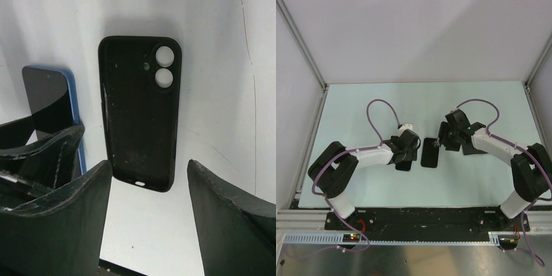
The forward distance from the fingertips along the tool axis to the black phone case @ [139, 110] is 3 inches.
